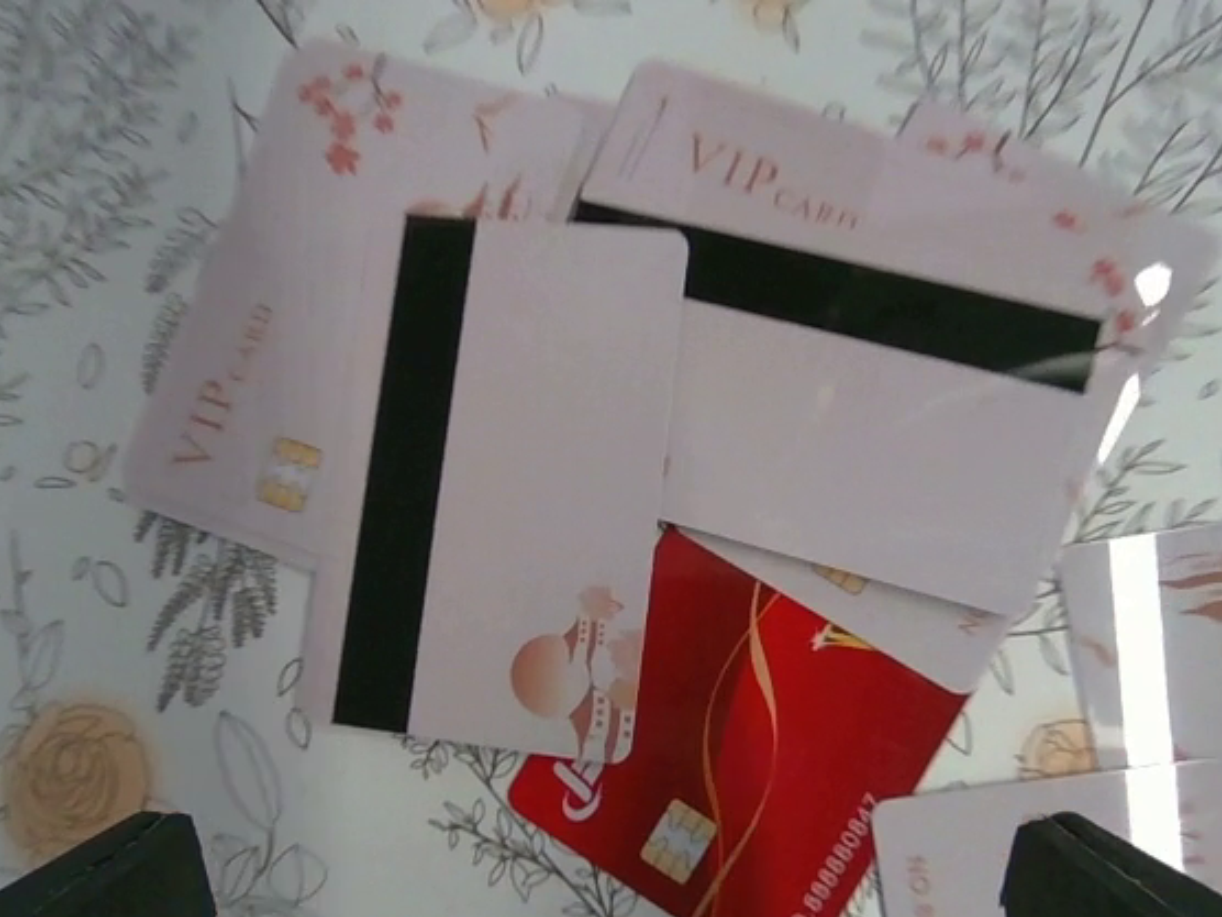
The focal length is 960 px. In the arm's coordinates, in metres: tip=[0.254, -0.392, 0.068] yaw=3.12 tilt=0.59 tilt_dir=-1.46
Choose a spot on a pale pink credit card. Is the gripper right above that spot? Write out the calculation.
Pale pink credit card: at (392, 137)
Going straight down, the gripper lands at: (644, 797)
Error right in the picture ≈ -0.041 m
Error up in the picture ≈ 0.111 m
Picture right, in the arm's axes = (cos(yaw), sin(yaw)) = (cos(3.12), sin(3.12)) = (-1.000, 0.022)
Picture up, in the arm's axes = (-sin(yaw), cos(yaw)) = (-0.022, -1.000)
Move = error right * picture right + error up * picture up = -0.041 * (-1.000, 0.022) + 0.111 * (-0.022, -1.000) = (0.039, -0.112) m
Target = tip + move = (0.254, -0.392) + (0.039, -0.112) = (0.293, -0.504) m
Distance to move = sqrt(0.039^2 + (-0.112)^2) = 0.119 m
Lined up (within 0.02 m)? 0.119 >= 0.02, so no
